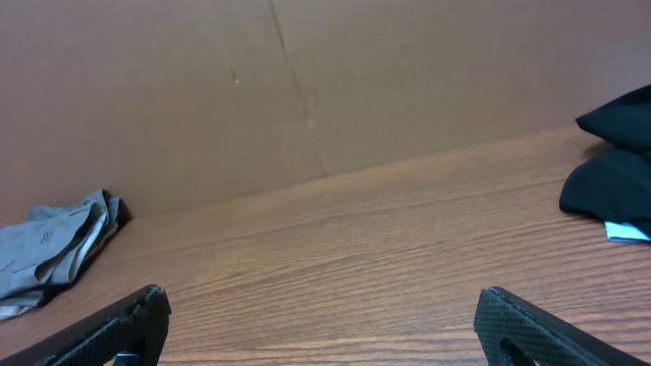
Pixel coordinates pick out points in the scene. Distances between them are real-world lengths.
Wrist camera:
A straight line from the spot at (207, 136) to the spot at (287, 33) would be 24.6 cm long.
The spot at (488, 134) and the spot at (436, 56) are 16.7 cm apart.
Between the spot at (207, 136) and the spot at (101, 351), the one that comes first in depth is the spot at (101, 351).
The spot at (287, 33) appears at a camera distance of 53.7 cm.
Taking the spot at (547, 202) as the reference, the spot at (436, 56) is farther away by 13.6 cm.
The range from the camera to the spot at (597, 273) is 29.3 cm.
